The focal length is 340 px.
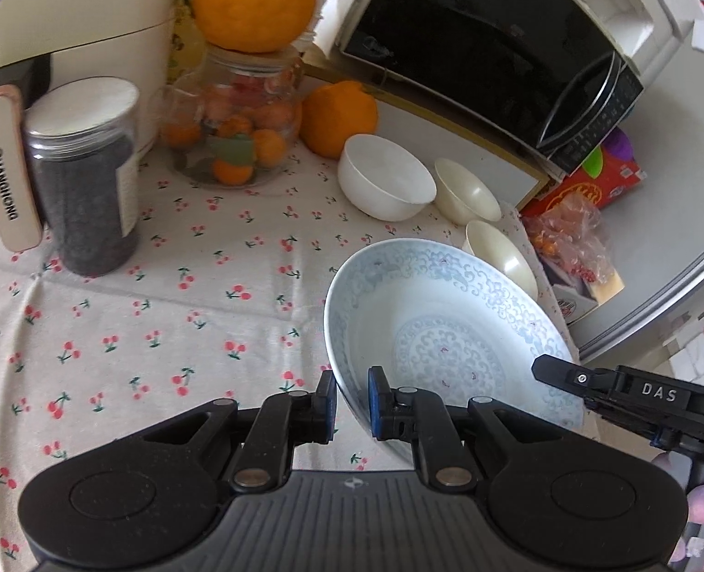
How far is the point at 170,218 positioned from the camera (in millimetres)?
232

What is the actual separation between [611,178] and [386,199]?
0.640 m

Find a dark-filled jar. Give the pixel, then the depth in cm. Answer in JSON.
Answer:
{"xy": [86, 179], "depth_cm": 13.0}

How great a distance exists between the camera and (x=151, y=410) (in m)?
0.155

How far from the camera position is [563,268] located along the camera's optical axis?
0.666m

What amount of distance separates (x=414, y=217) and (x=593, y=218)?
540 millimetres

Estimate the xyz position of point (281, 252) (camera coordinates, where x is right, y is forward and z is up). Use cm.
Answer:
(-5.4, 25.8, 2.6)

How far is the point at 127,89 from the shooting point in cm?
13.2

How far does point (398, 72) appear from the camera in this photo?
0.331m

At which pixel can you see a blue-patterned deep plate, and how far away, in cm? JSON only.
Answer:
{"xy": [447, 334], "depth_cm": 19.7}

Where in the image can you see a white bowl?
[384,182]

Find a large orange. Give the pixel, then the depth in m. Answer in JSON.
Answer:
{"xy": [254, 13], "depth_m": 0.156}

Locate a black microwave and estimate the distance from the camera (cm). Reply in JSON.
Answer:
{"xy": [492, 54], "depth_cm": 31.5}

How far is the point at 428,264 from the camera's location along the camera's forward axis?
0.695ft

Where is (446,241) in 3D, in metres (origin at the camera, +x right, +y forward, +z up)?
(0.105, 0.369, 0.050)

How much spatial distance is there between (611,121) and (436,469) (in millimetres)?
579

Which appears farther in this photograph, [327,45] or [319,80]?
[319,80]

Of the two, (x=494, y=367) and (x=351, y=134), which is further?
(x=351, y=134)

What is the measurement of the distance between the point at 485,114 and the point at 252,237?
1.116ft

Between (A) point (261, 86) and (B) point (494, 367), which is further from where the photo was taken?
(A) point (261, 86)

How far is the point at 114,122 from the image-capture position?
12.0 centimetres

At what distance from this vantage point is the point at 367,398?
0.141 meters
